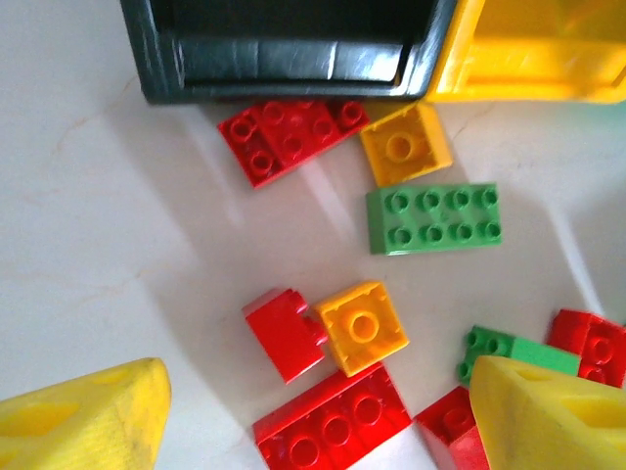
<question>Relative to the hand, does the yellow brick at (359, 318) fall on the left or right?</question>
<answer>right</answer>
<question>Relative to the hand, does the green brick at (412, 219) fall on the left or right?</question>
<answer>right</answer>
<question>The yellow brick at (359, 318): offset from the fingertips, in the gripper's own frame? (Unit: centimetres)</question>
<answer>right: 1.9 cm, down: 3.7 cm, forward: 7.1 cm</answer>
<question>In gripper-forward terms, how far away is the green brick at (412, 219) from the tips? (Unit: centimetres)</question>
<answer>approx. 9.7 cm</answer>
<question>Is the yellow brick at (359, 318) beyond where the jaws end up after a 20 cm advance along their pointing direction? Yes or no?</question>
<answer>no</answer>
